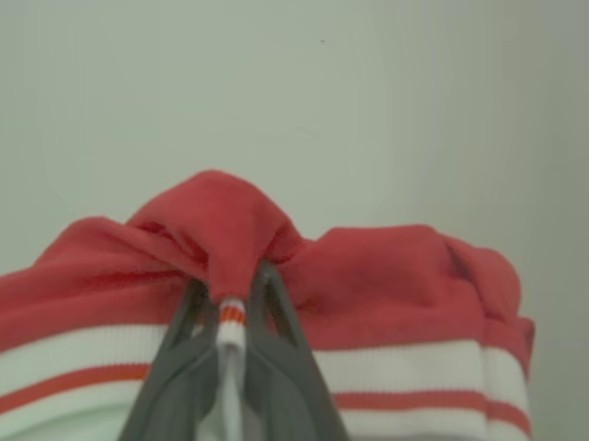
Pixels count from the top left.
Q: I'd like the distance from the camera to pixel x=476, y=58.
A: Around 0.69 m
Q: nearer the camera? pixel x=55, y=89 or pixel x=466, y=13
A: Pixel x=55, y=89
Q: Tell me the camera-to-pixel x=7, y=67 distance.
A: Around 0.36 m
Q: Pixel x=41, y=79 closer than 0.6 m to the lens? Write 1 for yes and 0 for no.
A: 1
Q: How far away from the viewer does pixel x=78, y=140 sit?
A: Around 0.39 m
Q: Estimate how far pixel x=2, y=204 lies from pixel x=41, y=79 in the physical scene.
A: Around 0.11 m
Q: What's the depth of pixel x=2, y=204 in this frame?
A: Around 0.35 m
